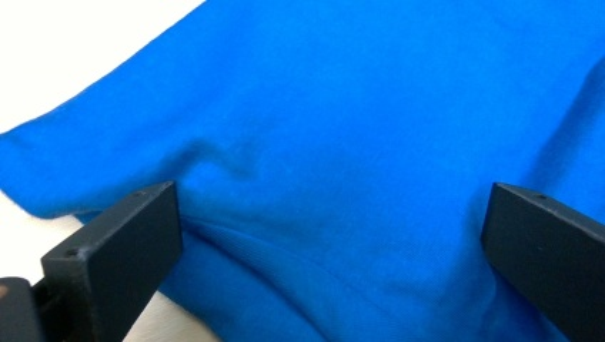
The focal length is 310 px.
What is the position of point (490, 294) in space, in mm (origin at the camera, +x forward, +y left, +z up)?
(93, -57, -37)

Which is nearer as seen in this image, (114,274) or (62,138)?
(114,274)

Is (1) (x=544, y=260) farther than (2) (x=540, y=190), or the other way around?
(2) (x=540, y=190)

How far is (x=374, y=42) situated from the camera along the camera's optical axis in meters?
0.141

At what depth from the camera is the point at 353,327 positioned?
3.51 inches

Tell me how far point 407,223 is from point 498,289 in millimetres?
33

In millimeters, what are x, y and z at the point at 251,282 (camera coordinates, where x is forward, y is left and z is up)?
(96, 16, -35)

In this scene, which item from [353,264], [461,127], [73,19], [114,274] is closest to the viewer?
[114,274]

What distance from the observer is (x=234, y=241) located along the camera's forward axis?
0.097m

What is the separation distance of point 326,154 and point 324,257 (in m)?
0.036

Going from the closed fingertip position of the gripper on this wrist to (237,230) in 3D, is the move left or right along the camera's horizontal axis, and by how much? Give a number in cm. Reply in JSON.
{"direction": "left", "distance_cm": 3.0}

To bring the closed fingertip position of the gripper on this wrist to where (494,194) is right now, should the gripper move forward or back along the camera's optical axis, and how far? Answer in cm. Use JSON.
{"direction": "back", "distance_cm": 2.4}

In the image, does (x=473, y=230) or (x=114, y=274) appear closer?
(x=114, y=274)

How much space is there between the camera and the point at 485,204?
0.107m

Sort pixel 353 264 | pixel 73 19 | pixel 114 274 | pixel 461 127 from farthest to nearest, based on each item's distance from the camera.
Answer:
1. pixel 73 19
2. pixel 461 127
3. pixel 353 264
4. pixel 114 274

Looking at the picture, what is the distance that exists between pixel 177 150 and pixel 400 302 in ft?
0.284

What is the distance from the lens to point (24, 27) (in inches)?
5.91

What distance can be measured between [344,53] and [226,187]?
79 millimetres

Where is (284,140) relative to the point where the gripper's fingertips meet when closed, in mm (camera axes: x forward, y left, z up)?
(1, 16, 19)

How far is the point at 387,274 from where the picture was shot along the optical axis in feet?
0.314

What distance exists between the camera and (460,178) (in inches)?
4.46

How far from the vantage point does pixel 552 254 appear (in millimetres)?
72

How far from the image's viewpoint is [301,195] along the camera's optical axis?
0.104 m

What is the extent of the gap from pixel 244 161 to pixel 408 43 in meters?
0.100

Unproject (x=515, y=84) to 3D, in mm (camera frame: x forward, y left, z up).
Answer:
(141, -98, 39)

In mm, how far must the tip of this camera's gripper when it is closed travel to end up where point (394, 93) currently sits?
53

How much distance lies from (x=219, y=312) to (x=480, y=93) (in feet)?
0.449
